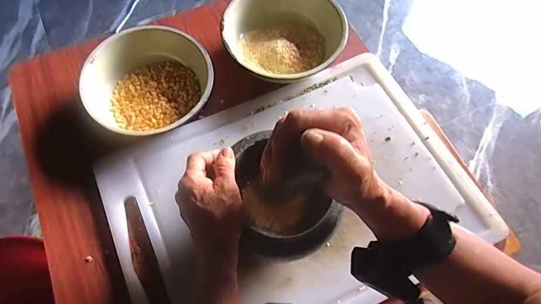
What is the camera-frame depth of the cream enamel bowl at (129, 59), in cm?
52.1
